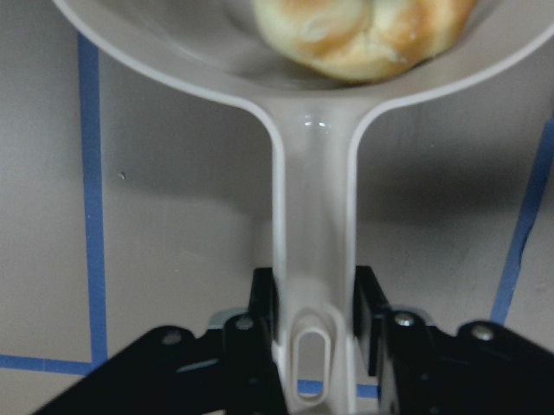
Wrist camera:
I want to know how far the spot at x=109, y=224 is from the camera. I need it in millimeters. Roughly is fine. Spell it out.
Two hundred twenty-four millimetres.

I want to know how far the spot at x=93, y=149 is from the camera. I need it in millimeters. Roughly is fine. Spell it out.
Two hundred fifteen millimetres.

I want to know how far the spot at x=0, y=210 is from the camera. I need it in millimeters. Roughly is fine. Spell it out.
Two hundred twenty-two millimetres.

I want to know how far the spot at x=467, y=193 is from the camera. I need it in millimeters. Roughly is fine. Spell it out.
Two hundred twenty-one millimetres.

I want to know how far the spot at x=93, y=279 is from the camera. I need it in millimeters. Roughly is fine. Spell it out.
Two hundred thirty millimetres.

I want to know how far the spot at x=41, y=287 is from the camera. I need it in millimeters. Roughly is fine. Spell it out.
Two hundred thirty-one millimetres.

